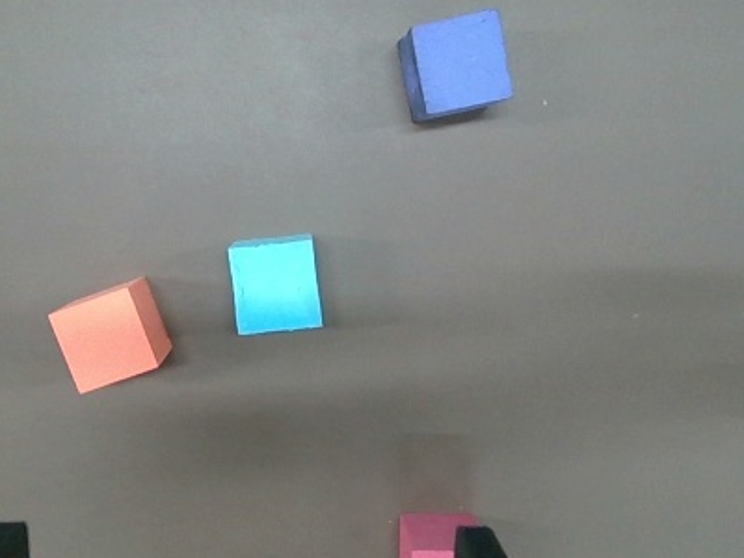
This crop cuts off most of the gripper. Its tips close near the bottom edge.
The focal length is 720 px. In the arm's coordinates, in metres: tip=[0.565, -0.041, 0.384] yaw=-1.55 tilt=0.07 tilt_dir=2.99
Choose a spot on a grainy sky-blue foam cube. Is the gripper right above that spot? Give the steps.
Grainy sky-blue foam cube: pixel (274, 270)
Where the gripper would land: (281, 285)
Error right in the image: about -0.004 m
Error up in the image: about 0.011 m
Image right, in the arm's axes = (cos(yaw), sin(yaw)) = (cos(-1.55), sin(-1.55)) = (0.021, -1.000)
Image up, in the arm's axes = (-sin(yaw), cos(yaw)) = (1.000, 0.021)
Move = error right * image right + error up * image up = -0.004 * (0.021, -1.000) + 0.011 * (1.000, 0.021) = (0.011, 0.004) m
Target = tip + move = (0.565, -0.041) + (0.011, 0.004) = (0.576, -0.037) m
Distance to move = sqrt(0.011^2 + 0.004^2) = 0.012 m
Lined up (within 0.02 m)? 0.012 < 0.02, so yes
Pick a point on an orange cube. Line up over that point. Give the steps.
Orange cube: pixel (112, 335)
Where the gripper would land: (281, 285)
Error right in the image: about -0.116 m
Error up in the image: about -0.032 m
Image right, in the arm's axes = (cos(yaw), sin(yaw)) = (cos(-1.55), sin(-1.55)) = (0.021, -1.000)
Image up, in the arm's axes = (-sin(yaw), cos(yaw)) = (1.000, 0.021)
Move = error right * image right + error up * image up = -0.116 * (0.021, -1.000) + (-0.032) * (1.000, 0.021) = (-0.034, 0.115) m
Target = tip + move = (0.565, -0.041) + (-0.034, 0.115) = (0.531, 0.074) m
Distance to move = sqrt((-0.034)^2 + 0.115^2) = 0.120 m
Lined up to begin with (within 0.02 m)? 0.120 >= 0.02, so no
